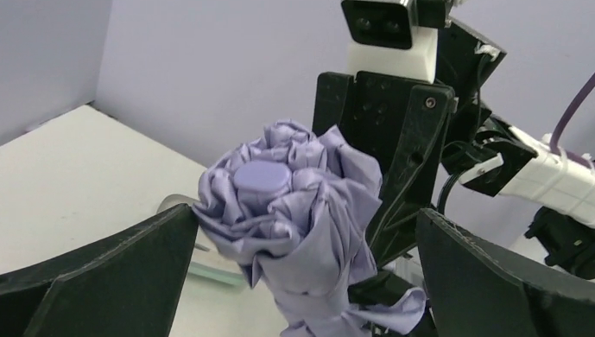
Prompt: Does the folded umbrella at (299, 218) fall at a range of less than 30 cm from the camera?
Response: Yes

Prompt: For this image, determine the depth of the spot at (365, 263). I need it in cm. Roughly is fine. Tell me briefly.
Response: Somewhere near 18 cm.

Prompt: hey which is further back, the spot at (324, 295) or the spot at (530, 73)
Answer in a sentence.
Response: The farther one is the spot at (530, 73).

